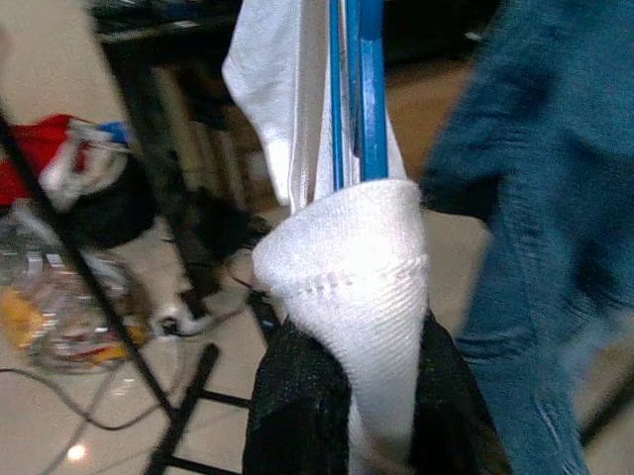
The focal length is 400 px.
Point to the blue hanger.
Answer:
(359,89)

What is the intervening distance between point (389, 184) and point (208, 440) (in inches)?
37.83

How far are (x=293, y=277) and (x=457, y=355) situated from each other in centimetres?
3.2

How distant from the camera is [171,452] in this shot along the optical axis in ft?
2.726

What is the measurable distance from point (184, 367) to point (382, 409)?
3.427 ft

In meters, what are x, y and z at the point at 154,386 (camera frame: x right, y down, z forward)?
(-0.321, 0.295, 0.773)

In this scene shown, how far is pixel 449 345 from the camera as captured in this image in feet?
0.233

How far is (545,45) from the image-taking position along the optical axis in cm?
20.7

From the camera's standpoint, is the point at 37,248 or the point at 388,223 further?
the point at 37,248

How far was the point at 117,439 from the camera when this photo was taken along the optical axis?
2.872ft

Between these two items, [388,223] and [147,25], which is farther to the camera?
[147,25]

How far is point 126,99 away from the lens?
0.836 metres

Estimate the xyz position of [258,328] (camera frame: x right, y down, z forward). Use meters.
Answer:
(-0.169, 0.258, 1.097)

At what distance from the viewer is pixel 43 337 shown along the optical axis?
0.949 metres

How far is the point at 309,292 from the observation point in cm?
6.4

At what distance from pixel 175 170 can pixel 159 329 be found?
1.351ft

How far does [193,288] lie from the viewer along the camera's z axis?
1.115m

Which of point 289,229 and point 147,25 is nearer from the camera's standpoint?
point 289,229
